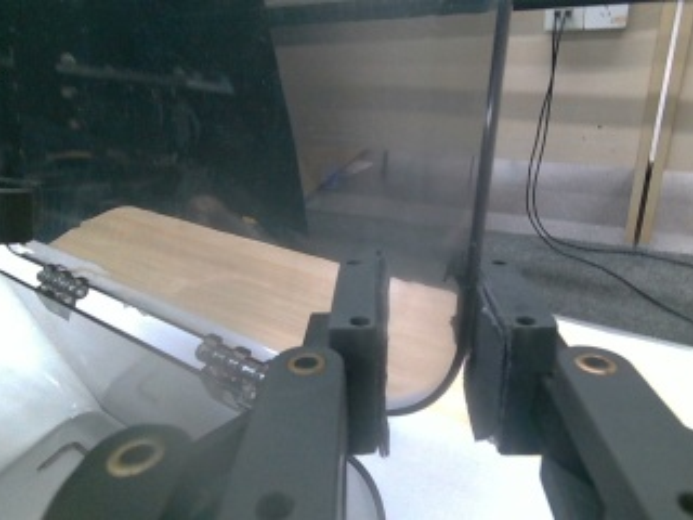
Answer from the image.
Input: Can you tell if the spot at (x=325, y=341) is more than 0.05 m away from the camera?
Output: yes
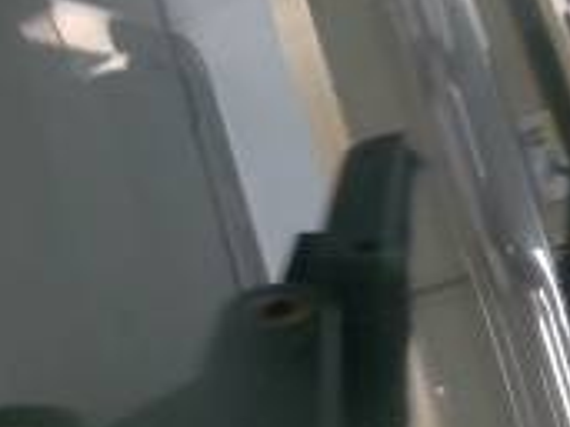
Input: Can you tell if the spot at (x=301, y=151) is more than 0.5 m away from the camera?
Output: no
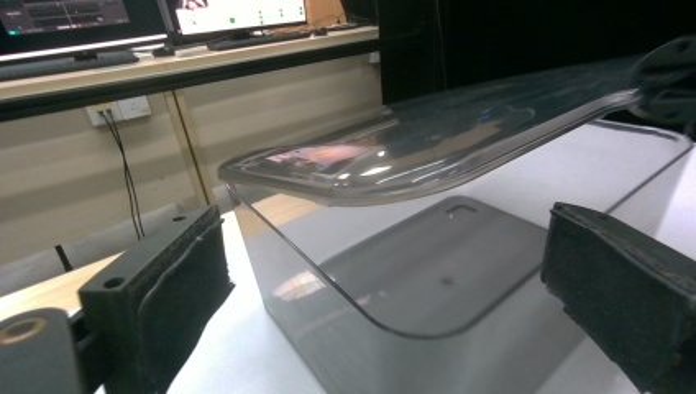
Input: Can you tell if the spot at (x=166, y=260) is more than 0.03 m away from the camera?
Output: yes
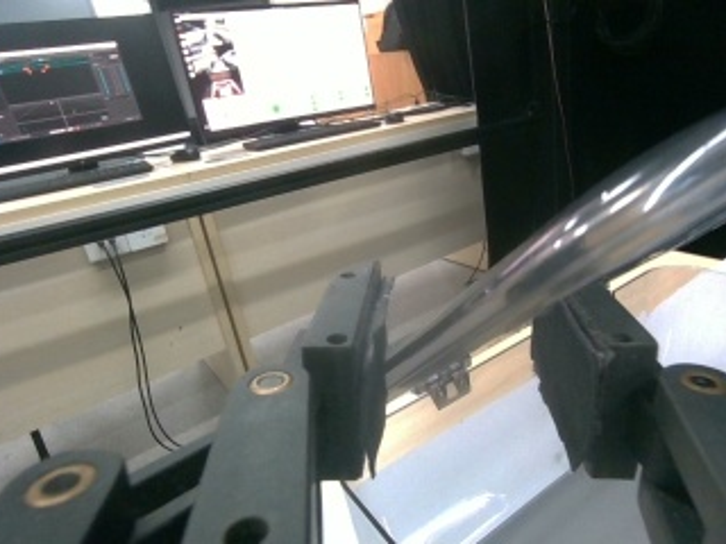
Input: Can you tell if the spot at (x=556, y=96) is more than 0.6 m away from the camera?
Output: yes
